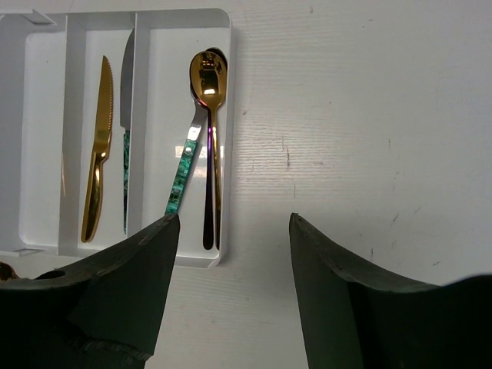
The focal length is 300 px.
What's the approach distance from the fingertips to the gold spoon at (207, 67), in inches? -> 8.1 inches
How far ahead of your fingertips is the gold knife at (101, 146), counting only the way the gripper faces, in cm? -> 17.3 centimetres
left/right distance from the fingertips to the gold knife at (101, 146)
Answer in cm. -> left: 16.1 centimetres
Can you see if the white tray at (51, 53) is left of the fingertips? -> yes
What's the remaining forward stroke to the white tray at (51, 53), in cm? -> 26.9 centimetres
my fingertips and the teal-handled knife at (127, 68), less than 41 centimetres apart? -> yes
